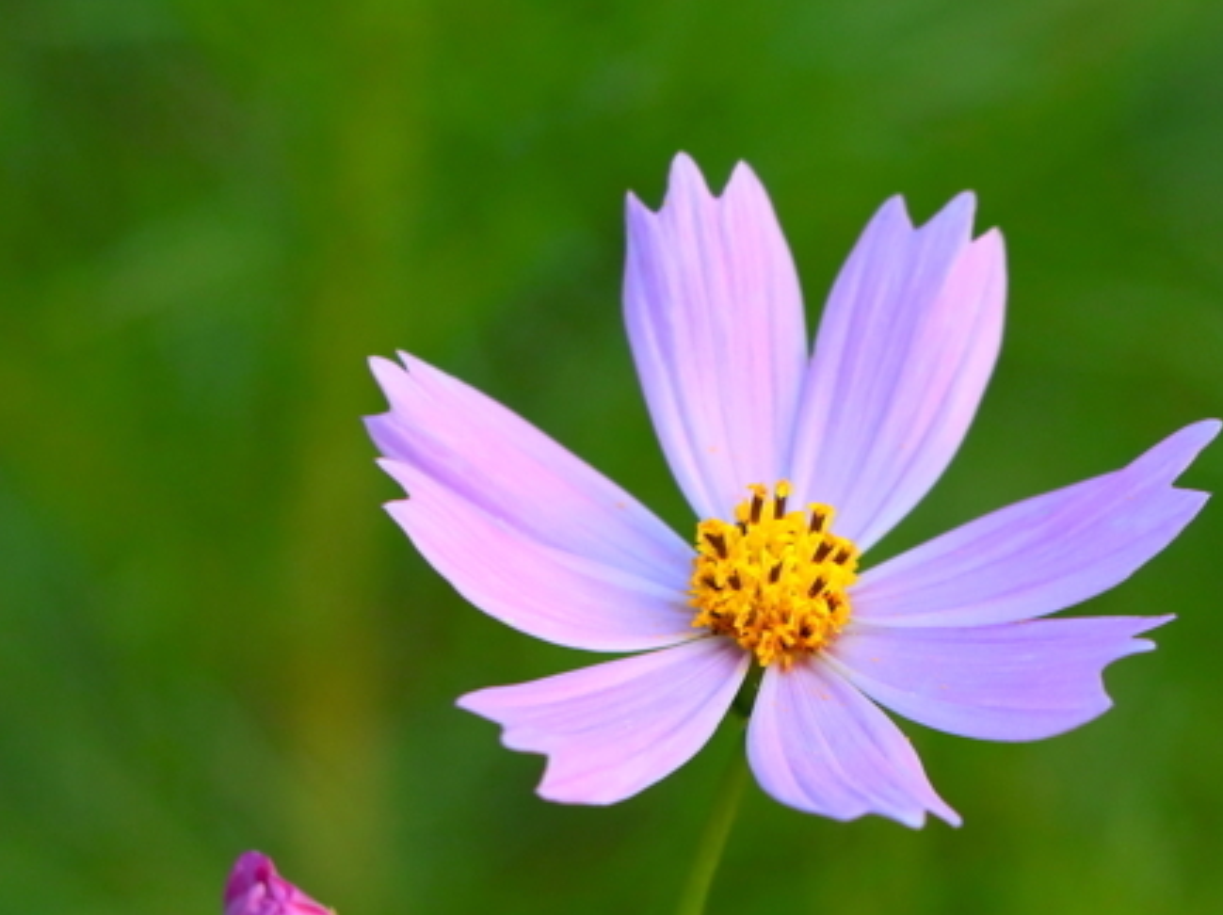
Tell me the distance from the viewpoint to the light purple petal near 716,331. Measure in inches. No need to be exact. I'd say 11 in.
Looking at this photo, what's the depth of the cosmos flower? Measure in inches. No need to be exact. Approximately 11 in.
